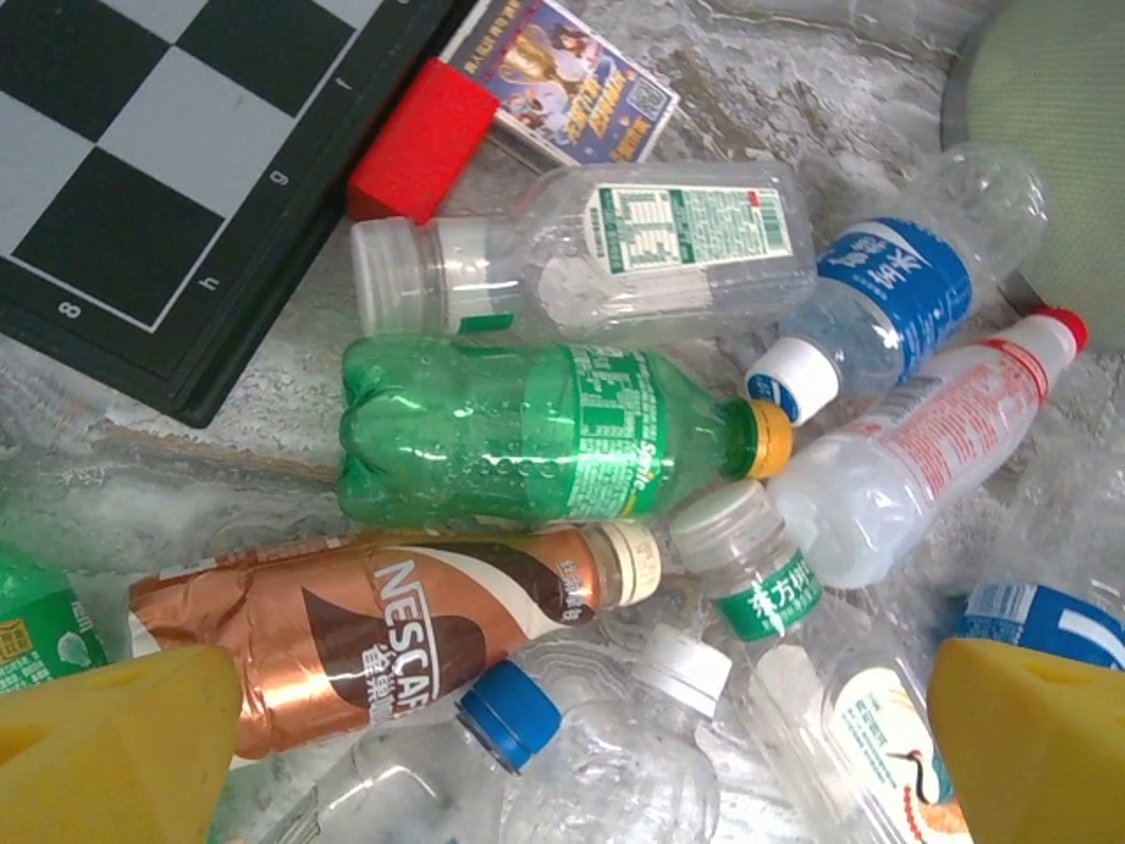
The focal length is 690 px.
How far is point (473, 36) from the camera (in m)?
0.27
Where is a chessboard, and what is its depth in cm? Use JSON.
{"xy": [181, 136], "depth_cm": 20.6}
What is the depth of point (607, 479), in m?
0.22
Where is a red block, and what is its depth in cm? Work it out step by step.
Position in the image: (419, 153)
Endpoints: (381, 129), (458, 179)
Apparent size = √((458 − 381)² + (179 − 129)²) = 92 px
Real size ≈ 3.0 cm
Depth = focal length × real size ÷ apparent size = 690 × 3.0 ÷ 92 = 22.5 cm
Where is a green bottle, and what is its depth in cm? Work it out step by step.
Position in the image: (521, 435)
Endpoints: (566, 347), (566, 519)
Apparent size = 519 − 347 = 172 px
Real size ≈ 5.6 cm
Depth = focal length × real size ÷ apparent size = 690 × 5.6 ÷ 172 = 22.5 cm
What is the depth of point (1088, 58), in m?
0.29
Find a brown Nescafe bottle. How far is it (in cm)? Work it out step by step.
Position in the image: (348, 632)
Endpoints: (378, 533), (425, 705)
Apparent size = √((425 − 378)² + (705 − 533)²) = 178 px
Real size ≈ 5.2 cm
Depth = focal length × real size ÷ apparent size = 690 × 5.2 ÷ 178 = 20.2 cm
